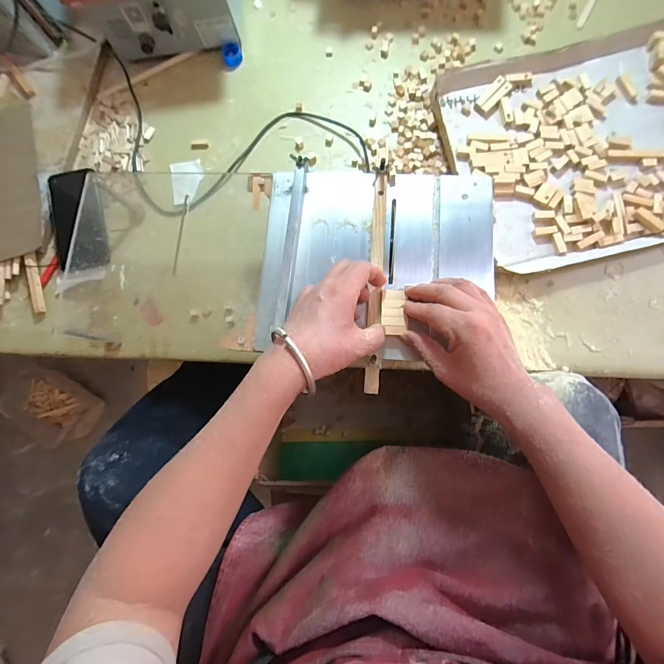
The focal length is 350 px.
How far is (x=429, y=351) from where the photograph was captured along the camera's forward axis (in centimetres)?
34.6

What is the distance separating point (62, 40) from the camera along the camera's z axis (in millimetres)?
599

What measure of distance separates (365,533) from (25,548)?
137.3 cm

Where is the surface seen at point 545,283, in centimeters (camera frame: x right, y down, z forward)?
(29.5, -6.8, 47.7)

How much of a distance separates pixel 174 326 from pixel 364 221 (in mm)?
317

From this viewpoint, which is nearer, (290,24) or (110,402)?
(290,24)

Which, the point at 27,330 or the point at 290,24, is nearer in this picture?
the point at 27,330

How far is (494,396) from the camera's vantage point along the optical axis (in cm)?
30.1

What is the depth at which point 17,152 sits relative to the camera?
1.812ft

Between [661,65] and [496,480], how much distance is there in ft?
2.06

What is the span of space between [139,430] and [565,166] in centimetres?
70.2

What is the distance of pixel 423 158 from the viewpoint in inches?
20.44

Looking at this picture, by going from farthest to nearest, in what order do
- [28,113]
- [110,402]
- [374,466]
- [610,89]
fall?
[110,402] > [28,113] > [610,89] > [374,466]

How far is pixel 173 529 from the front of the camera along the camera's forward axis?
265mm

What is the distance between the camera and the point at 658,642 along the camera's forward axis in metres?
0.24

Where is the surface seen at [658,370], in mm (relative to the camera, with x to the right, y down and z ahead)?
(417, 49, 441)

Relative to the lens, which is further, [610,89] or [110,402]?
[110,402]

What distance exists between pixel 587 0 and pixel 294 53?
1.542 ft

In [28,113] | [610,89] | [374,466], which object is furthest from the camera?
[28,113]

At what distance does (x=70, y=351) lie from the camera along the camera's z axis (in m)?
0.53

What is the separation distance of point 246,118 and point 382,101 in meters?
0.22

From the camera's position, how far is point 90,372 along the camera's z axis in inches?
52.42

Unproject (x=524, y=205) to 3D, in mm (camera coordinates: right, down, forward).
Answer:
(270, -178, 486)
